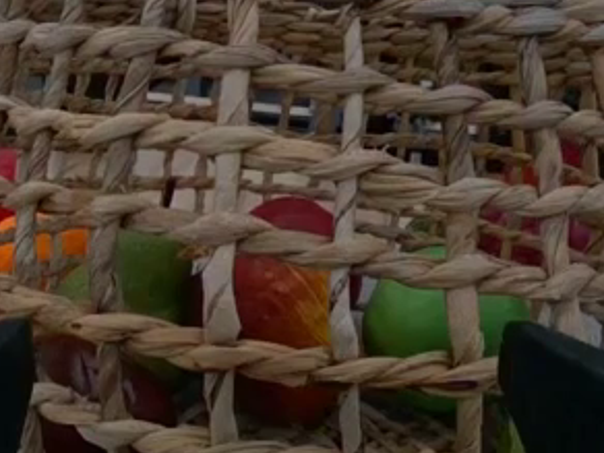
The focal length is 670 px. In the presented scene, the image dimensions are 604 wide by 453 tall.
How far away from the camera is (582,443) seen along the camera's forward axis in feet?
0.305

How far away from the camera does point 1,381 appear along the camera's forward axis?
86 millimetres

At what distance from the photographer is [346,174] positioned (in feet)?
0.383

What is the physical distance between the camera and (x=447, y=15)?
0.135 metres

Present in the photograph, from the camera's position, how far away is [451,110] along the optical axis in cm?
12.7

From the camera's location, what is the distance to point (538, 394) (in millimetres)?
102

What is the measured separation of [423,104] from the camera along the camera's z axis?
0.416 feet

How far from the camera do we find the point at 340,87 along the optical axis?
4.85 inches

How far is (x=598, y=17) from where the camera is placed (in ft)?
0.476
